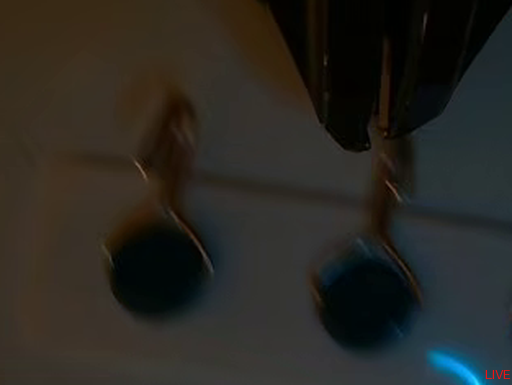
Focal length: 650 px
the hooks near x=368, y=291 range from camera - 12.7 centimetres
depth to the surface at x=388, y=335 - 12.6 centimetres
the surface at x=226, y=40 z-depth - 12.9 centimetres
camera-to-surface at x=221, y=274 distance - 13.0 centimetres
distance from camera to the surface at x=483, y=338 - 12.6 centimetres
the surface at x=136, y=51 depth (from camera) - 13.1 centimetres
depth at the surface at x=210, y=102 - 13.0 centimetres
